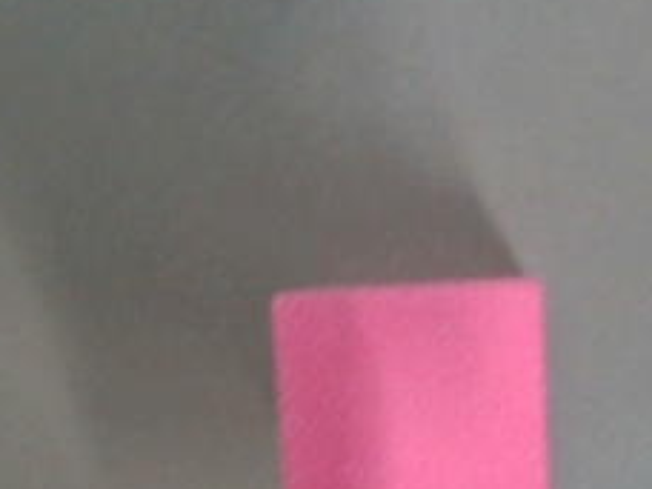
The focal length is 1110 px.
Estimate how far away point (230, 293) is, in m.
0.306
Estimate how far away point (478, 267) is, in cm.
29.9
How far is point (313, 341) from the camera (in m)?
0.245
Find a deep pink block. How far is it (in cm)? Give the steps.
Pixel: (413, 438)
Opposite edges: (280, 427), (546, 415)
Size in the image = sqrt((546 - 280)**2 + (427 - 415)**2) = 266 px
Physical size ~ 5.8 cm
Distance = focal length * physical size / size in the image = 1110 * 5.8 / 266 = 24.2 cm
